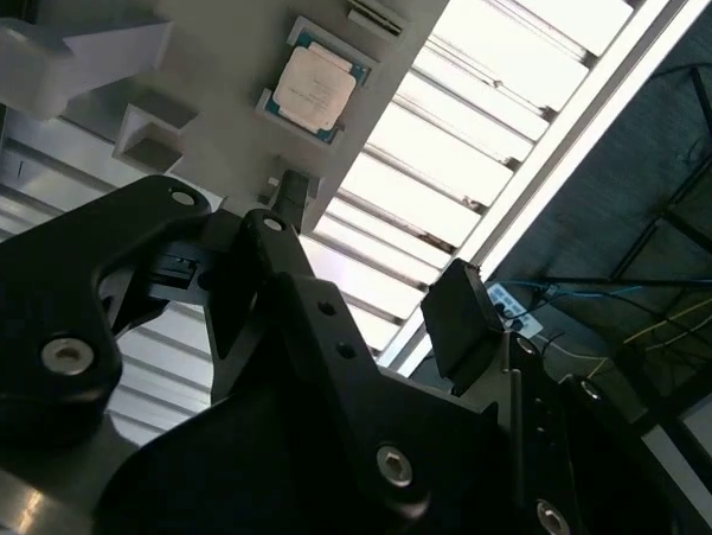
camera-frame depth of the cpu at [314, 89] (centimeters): 29.0
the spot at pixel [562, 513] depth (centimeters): 6.9
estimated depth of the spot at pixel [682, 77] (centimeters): 108.8
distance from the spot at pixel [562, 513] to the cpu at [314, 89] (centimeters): 27.1
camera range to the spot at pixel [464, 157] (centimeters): 33.5
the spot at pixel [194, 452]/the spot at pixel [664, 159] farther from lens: spot at pixel [664, 159]
